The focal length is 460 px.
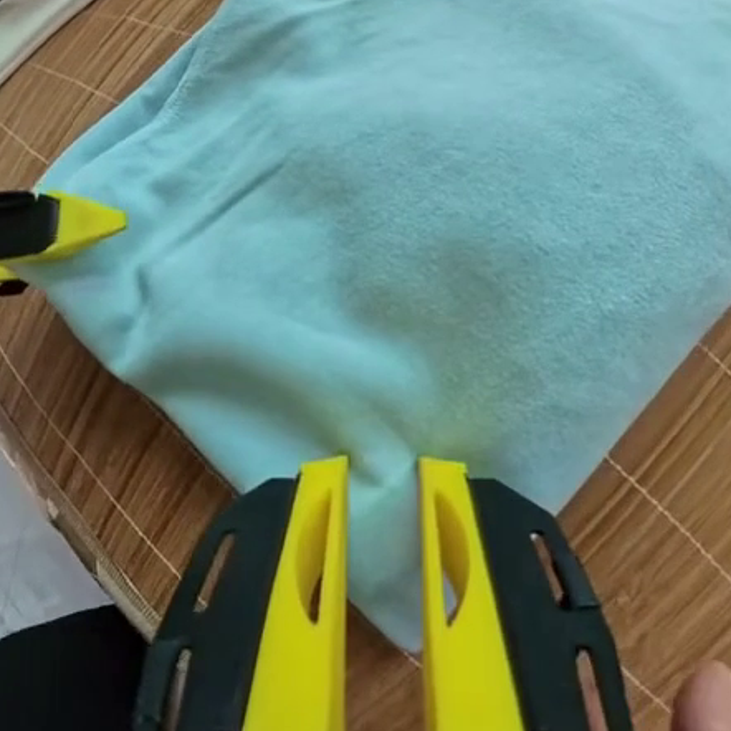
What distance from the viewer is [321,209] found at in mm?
203

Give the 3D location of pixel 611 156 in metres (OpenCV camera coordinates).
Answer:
(0.090, -0.085, 0.156)

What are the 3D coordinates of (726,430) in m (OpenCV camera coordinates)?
(0.182, 0.022, 0.188)

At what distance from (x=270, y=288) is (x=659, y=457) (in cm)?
20.3

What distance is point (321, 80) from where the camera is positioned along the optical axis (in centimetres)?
21.1

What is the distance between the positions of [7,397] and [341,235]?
33.8cm

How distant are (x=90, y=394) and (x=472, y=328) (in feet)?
0.90

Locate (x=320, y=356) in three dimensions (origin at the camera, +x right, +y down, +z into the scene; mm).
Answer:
(-19, -4, 193)

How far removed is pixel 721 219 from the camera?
14.9 cm

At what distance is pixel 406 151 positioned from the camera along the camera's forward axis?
185 mm

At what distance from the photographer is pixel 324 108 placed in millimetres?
203

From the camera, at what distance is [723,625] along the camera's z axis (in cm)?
17.0

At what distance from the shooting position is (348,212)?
0.20 metres

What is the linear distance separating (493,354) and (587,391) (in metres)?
0.04

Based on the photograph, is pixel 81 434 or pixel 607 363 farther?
pixel 81 434

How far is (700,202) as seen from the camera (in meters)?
0.15

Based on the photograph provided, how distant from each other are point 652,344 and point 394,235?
0.11 metres

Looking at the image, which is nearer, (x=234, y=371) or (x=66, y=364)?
(x=234, y=371)

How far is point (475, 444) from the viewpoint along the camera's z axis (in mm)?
173

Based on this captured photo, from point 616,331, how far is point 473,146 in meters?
0.09
